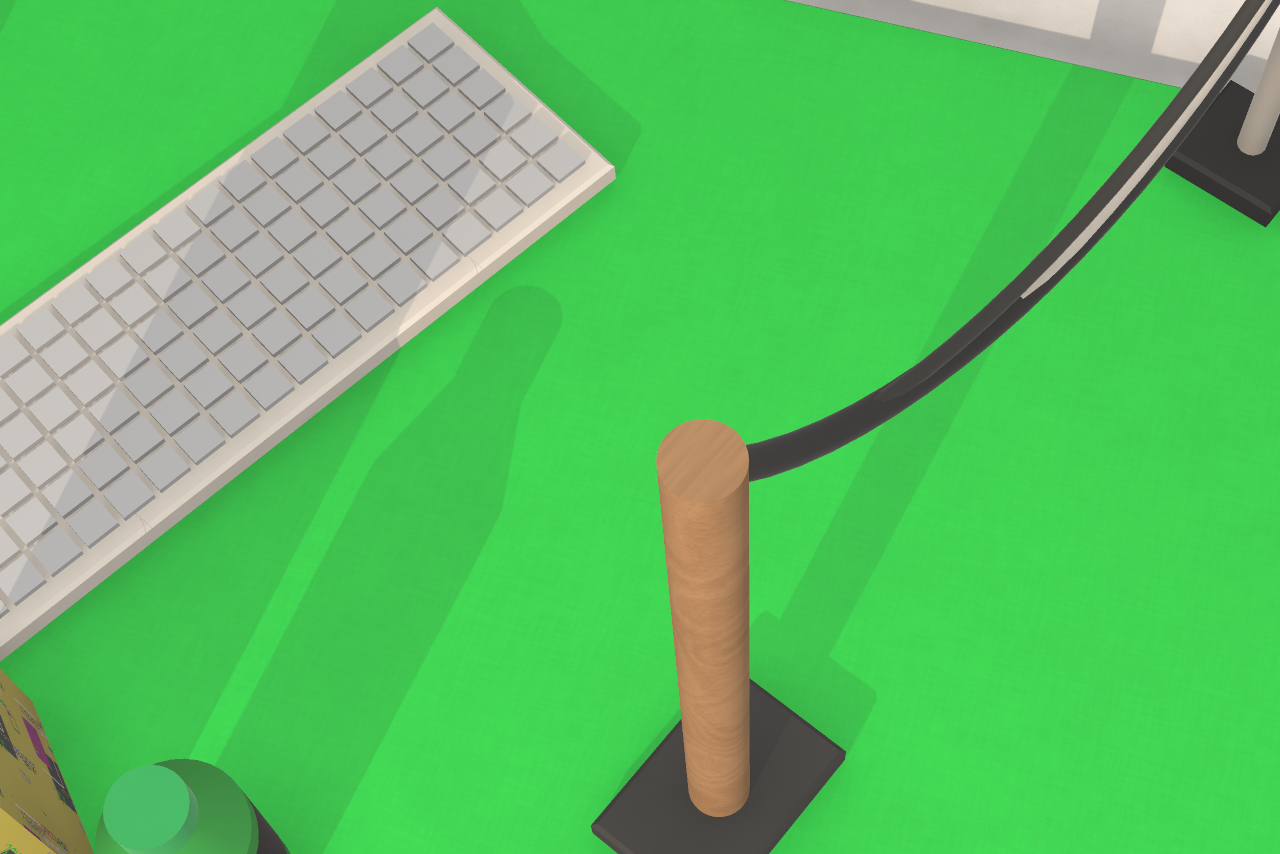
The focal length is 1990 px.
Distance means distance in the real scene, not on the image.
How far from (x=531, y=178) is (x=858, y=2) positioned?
204 mm

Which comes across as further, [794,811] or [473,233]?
[473,233]

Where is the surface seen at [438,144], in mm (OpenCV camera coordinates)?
(-94, -132, 933)

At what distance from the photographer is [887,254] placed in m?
0.910

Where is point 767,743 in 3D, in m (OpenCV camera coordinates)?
(0.051, 0.126, 0.794)

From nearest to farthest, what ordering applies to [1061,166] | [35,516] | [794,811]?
[794,811]
[35,516]
[1061,166]

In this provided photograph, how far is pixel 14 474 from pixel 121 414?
2.04 inches

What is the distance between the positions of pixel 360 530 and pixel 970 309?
0.945 feet

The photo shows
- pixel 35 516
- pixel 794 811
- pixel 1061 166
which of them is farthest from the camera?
pixel 1061 166

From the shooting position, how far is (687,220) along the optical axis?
923 mm

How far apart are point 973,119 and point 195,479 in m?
0.396

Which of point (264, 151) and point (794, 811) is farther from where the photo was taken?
point (264, 151)

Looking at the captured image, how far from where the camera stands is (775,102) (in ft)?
3.120

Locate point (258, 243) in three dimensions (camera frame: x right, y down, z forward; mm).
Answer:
(-174, -84, 909)

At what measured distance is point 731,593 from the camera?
0.578 meters

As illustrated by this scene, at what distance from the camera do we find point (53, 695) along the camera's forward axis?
834 millimetres

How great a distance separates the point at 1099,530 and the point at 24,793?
1.456ft

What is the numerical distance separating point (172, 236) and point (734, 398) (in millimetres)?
269

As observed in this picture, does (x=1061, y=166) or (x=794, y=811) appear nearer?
(x=794, y=811)

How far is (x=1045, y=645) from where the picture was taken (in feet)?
2.697

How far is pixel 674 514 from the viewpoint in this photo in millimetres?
530

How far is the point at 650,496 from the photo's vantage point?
2.826ft

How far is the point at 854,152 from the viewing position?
93.6cm
